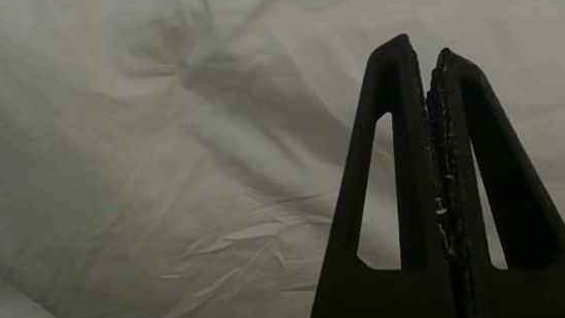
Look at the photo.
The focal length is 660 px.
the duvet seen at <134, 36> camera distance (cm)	38.5
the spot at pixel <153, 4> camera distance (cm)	37.9
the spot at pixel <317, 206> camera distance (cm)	38.5
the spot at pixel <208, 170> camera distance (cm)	39.7
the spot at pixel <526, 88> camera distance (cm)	32.6
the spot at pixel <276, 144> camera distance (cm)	38.4
